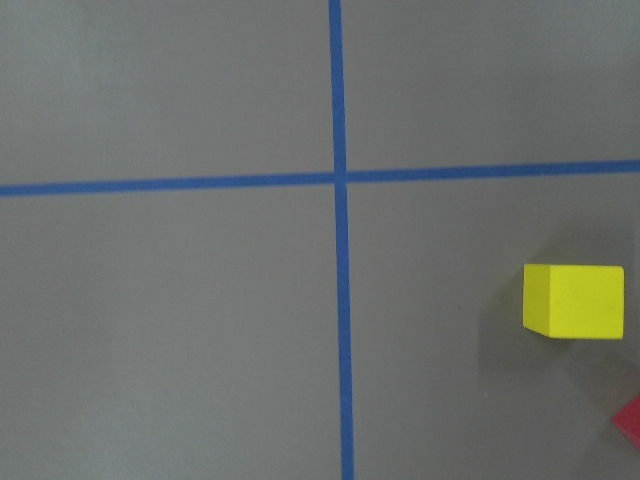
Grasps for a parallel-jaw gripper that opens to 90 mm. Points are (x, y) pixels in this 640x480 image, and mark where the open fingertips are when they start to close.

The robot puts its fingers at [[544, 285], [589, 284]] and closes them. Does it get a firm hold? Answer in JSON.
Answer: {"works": false, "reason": "too_narrow"}

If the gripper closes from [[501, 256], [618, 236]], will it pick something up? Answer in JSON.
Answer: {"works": false, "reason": "slips"}

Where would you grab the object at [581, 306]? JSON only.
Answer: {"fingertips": [[508, 307], [626, 296]]}

